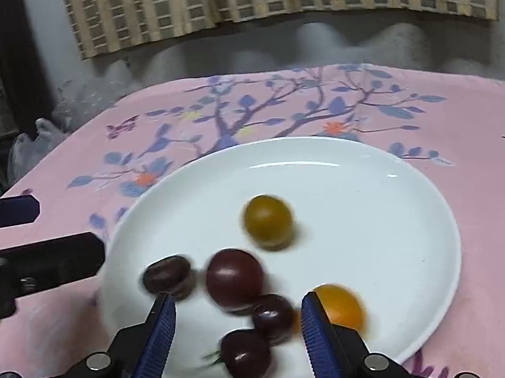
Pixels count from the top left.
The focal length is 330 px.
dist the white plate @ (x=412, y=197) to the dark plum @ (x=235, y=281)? 6.0 inches
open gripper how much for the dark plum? 1.4 inches
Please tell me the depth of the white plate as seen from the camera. 8.9 inches
